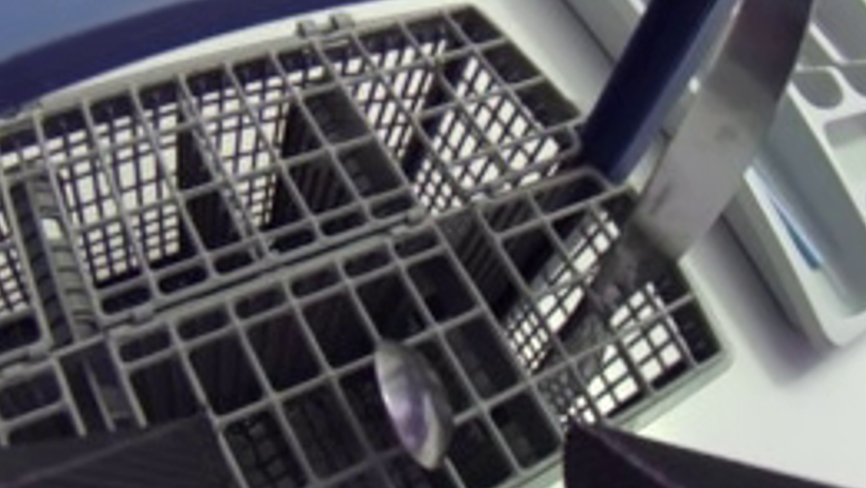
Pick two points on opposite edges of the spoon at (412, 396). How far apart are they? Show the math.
Actual size ~ 2.8 cm
Opposite edges: (390, 344), (441, 463)
Size in pixels = sqrt((441 - 390)**2 + (463 - 344)**2) = 129 px
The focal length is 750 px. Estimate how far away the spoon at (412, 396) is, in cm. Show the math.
Depth = focal length * actual size / size in pixels = 750 * 2.8 / 129 = 16.3 cm
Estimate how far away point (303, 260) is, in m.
0.182
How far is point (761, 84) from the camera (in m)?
0.123
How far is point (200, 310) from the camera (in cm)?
16.6
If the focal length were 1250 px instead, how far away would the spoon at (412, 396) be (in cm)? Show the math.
Depth = focal length * actual size / size in pixels = 1250 * 2.8 / 129 = 27.1 cm
